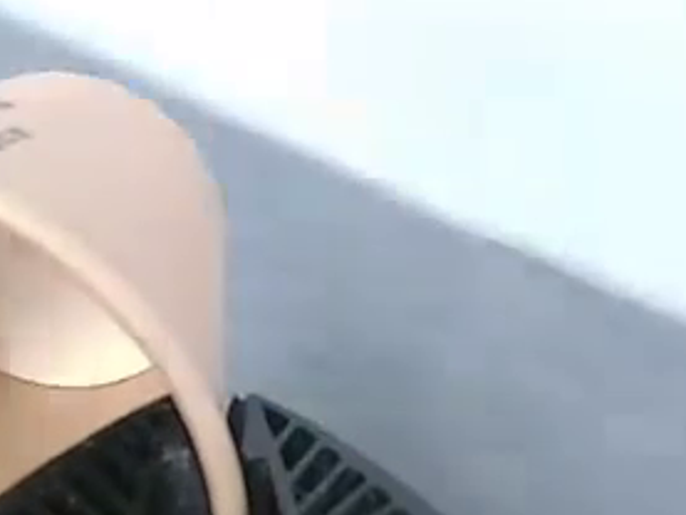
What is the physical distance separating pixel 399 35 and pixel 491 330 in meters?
0.133

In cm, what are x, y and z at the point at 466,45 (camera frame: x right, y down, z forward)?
(5.3, -9.2, 48.1)

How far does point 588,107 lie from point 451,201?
7.2 cm

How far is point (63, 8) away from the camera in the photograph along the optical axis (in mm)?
497

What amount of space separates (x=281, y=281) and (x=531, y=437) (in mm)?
118

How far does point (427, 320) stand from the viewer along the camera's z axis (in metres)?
0.463

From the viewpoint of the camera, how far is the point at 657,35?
46.9 cm

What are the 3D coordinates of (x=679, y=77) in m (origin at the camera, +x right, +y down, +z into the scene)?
(0.143, -0.076, 0.476)

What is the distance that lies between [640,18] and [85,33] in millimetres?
242

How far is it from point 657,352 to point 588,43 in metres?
0.138

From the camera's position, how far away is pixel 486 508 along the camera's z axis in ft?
1.410

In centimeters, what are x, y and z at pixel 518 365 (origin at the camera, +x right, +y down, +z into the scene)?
(7.3, 4.5, 46.6)

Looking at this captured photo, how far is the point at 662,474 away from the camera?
46.2 centimetres

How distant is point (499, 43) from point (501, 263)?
9.6 centimetres

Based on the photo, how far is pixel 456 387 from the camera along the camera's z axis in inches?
17.77

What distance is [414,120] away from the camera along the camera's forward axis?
0.501m

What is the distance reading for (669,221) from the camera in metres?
0.505

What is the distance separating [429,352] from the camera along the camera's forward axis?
45.6cm
